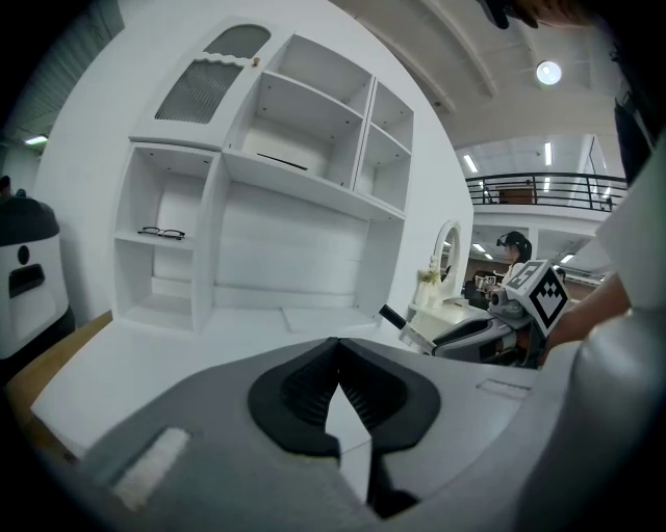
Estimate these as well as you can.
The estimated depth of pixel column 471, row 261 from the camera is 4.879m.
Along the camera's viewing axis, pixel column 325, row 234 is 0.749m out.
The distance between the lens and pixel column 356, row 189 is 0.506m.
Of pixel column 456, row 336 and pixel column 369, row 258, the camera is farther from pixel column 369, row 258.
Weighing pixel column 435, row 306 against pixel column 312, row 253 for camera distance, the nearer is pixel column 312, row 253.
The straight-line distance between pixel column 456, row 336 and pixel column 356, row 189 is 0.491m.
